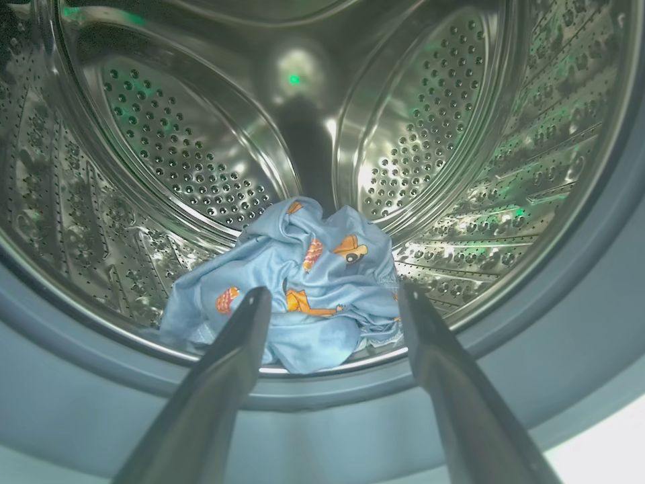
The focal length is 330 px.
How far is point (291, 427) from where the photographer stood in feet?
0.630

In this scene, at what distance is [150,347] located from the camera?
0.677 feet

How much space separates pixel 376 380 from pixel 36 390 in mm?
177

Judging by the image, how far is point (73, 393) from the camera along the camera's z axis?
0.161 meters

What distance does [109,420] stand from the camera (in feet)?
0.535

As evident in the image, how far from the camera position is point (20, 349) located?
0.153 metres

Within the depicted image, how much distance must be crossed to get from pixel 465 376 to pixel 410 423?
14.7cm

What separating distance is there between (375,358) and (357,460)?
0.062 meters

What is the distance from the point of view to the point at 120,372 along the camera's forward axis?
0.621ft

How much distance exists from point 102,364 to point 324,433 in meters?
0.133

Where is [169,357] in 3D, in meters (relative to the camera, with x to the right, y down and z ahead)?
(-0.096, 0.073, 0.208)

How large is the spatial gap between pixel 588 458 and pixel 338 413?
0.434ft

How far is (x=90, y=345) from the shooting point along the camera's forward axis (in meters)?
0.188

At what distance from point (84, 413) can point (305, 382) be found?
11.7cm

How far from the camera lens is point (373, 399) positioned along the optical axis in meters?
0.204

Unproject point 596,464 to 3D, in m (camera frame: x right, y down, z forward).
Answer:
(0.133, 0.109, 0.140)

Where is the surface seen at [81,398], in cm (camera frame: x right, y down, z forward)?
(-11.9, 7.8, 16.2)

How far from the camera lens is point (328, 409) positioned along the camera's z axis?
20.3 cm
